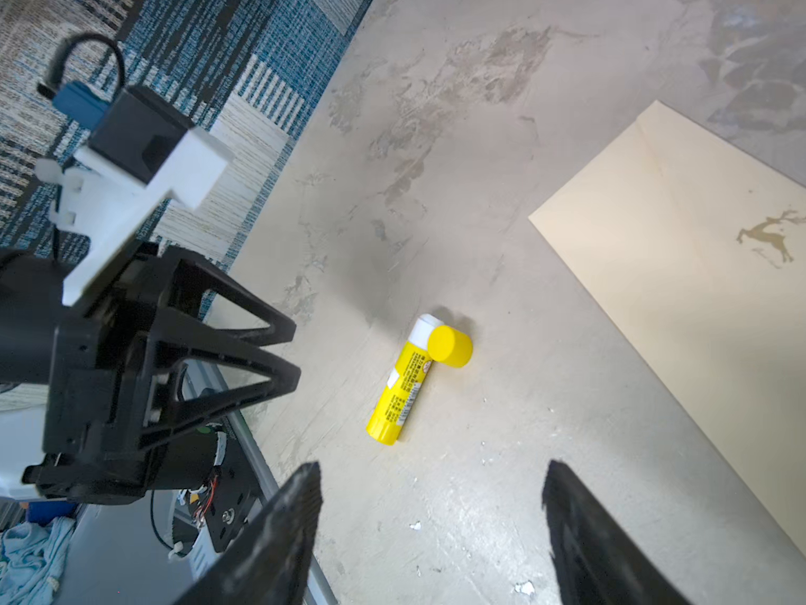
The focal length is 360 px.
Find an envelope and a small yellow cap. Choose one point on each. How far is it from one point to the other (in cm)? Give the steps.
Envelope: at (782, 315), depth ≈ 17.0 cm
Small yellow cap: at (450, 346), depth ≈ 25.0 cm
Gap across the image ≈ 15.7 cm
Depth gap = 25.0 − 17.0 = 8.0 cm
Distance = √(gap across the image² + depth gap²) = √(15.7² + 8.0²) = 17.6 cm
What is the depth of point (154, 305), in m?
0.170
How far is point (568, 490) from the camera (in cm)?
8.1
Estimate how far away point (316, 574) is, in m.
0.282
